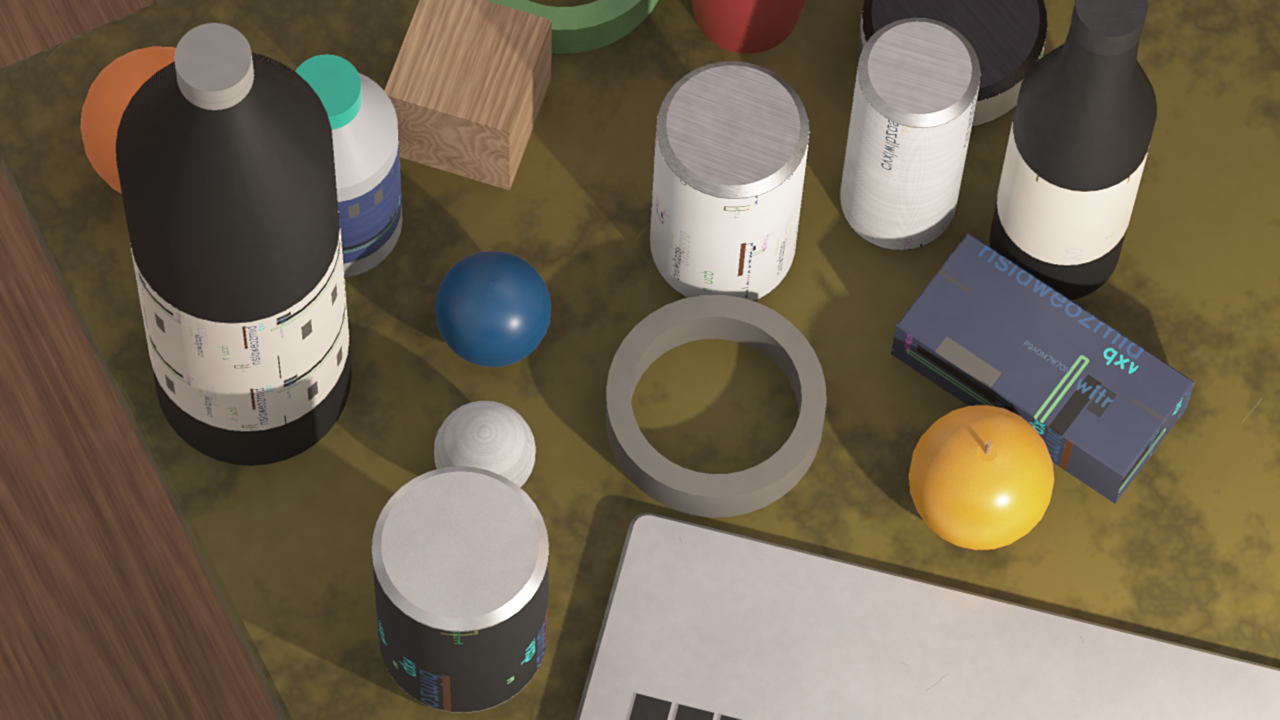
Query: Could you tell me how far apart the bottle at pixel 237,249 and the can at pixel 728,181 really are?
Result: Looks like 0.24 meters.
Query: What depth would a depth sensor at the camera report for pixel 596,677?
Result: Close to 2.11 meters.
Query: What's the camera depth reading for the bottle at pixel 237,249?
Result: Somewhere near 1.95 meters.
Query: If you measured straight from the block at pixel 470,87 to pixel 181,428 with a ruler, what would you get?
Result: They're about 0.20 meters apart.
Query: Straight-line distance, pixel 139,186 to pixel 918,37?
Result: Approximately 0.36 meters.
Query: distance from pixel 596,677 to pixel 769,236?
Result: Best guess: 0.21 meters.
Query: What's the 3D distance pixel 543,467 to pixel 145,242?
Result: 0.26 meters
